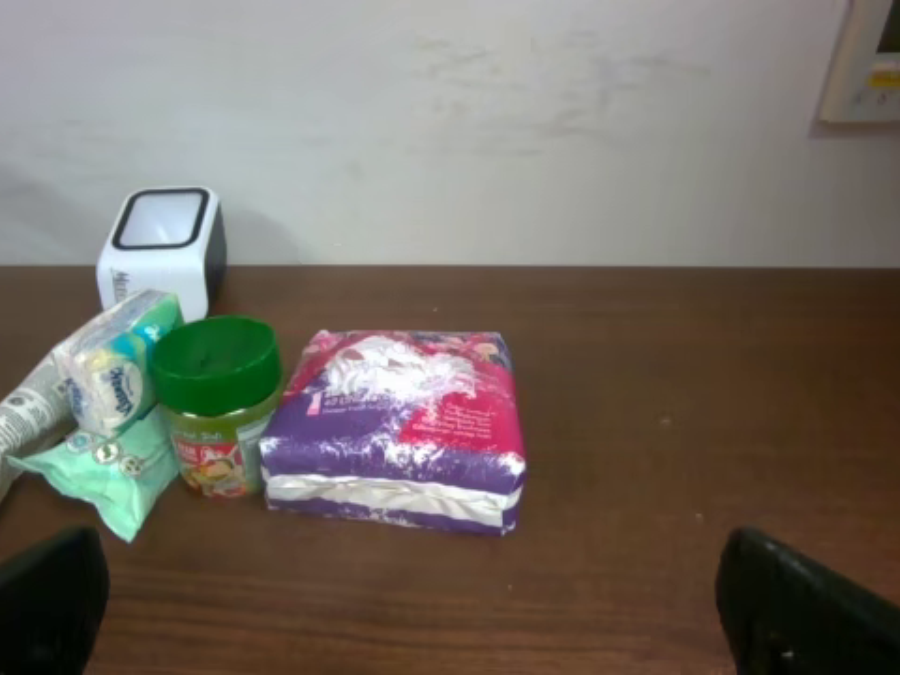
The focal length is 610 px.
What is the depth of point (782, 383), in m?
0.433
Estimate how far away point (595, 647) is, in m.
0.261
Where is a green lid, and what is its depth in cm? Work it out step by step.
Pixel: (216, 362)
Opposite edges: (153, 382), (278, 351)
Apparent size = sqrt((278 - 153)^2 + (382 - 351)^2) = 129 px
True size: about 6.4 cm
Depth = focal length * true size / apparent size = 610 * 6.4 / 129 = 30.3 cm
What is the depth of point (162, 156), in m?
0.593
